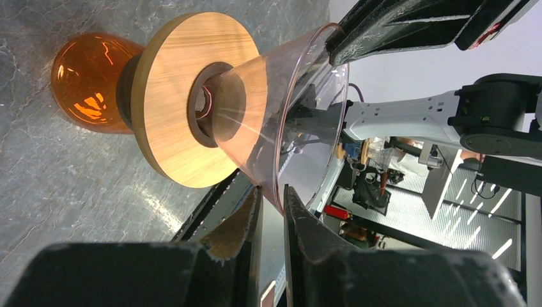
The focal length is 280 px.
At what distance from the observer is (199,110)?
0.596ft

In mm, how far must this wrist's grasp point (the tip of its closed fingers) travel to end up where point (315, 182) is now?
56

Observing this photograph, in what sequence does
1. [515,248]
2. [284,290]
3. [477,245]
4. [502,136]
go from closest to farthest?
[502,136] → [284,290] → [515,248] → [477,245]

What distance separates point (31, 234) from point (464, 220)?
500.3 cm

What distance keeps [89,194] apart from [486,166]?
1.130 metres

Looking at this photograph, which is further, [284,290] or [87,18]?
[284,290]

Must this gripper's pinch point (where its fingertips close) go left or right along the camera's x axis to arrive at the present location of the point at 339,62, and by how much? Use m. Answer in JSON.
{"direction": "right", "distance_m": 0.043}

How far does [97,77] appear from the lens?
0.248m

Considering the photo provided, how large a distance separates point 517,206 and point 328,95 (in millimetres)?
5110

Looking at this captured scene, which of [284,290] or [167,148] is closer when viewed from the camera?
[167,148]

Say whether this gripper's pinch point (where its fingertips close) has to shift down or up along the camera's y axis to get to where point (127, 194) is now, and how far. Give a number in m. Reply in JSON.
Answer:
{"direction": "down", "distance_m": 0.027}

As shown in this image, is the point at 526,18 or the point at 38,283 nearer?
the point at 38,283

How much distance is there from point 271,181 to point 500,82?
0.391 metres

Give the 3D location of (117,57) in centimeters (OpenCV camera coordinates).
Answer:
(-15.0, -9.2, 26.1)

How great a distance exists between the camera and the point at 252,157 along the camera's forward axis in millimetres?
138

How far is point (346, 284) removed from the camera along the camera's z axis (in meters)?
0.030

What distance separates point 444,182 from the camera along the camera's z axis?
3.369ft

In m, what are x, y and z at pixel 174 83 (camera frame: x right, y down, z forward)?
(-0.058, -0.040, 0.157)

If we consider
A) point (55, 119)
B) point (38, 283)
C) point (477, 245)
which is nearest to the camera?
point (38, 283)

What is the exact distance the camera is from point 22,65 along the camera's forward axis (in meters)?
0.204

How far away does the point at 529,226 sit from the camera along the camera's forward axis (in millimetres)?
3675

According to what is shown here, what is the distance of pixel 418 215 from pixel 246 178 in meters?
4.228

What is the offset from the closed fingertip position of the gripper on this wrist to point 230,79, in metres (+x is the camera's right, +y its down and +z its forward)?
(-0.026, -0.065, 0.021)

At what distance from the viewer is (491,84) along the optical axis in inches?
14.25

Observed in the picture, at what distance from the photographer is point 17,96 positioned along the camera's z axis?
0.206 meters

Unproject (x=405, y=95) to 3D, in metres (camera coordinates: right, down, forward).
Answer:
(0.385, -0.173, 0.814)

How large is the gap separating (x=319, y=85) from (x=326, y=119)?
0.100ft
